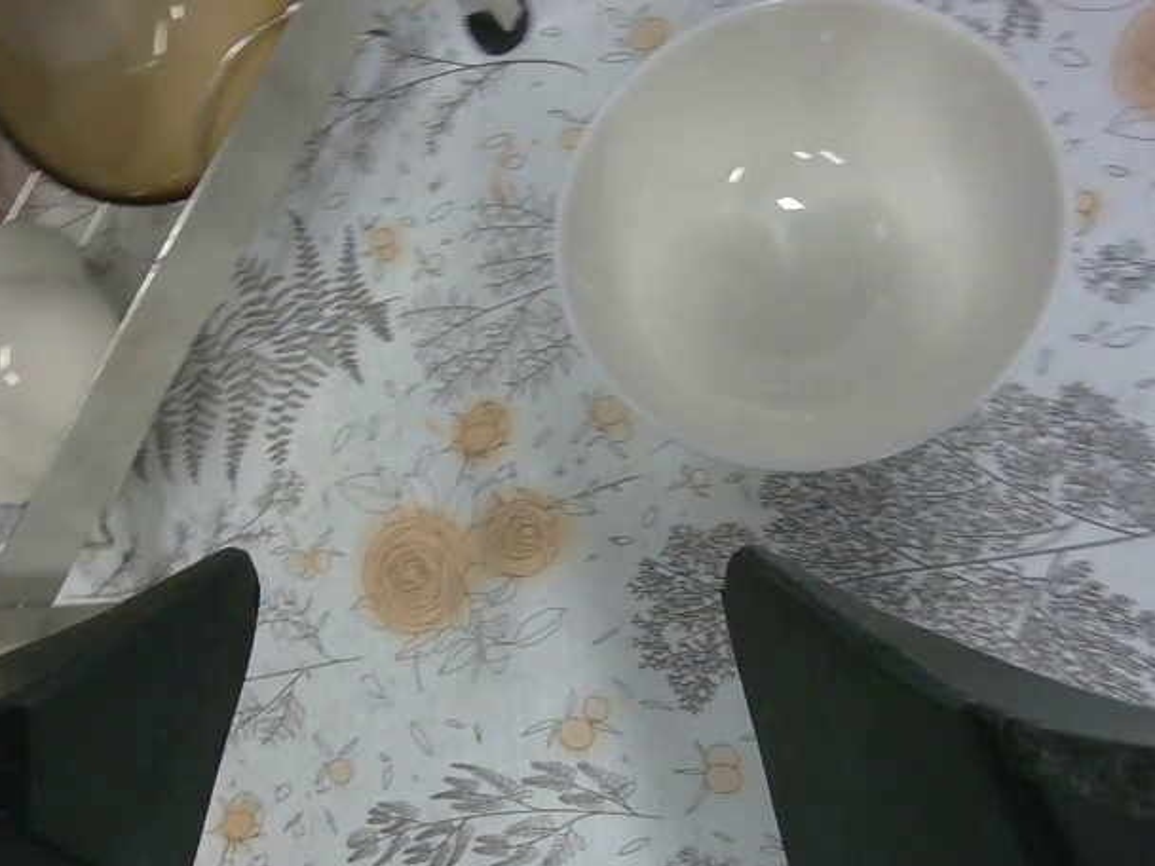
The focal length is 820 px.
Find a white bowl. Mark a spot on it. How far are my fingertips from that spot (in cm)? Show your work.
Where the fingertips would meet: pixel (489, 566), depth ≈ 14.9 cm
White bowl: pixel (814, 207), depth ≈ 25.7 cm
Ahead = object depth - fingertip depth = 25.7 - 14.9 = 10.8 cm
Right of the fingertips ≈ 10.1 cm
Down from the fingertips ≈ -9.9 cm
Straight-line distance = sqrt(ahead^2 + right^2 + down^2) = sqrt(10.8^2 + 10.1^2 + (-9.9)^2) = 17.8 cm
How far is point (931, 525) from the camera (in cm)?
24.0
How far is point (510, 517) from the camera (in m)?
0.28
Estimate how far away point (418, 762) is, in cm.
28.6
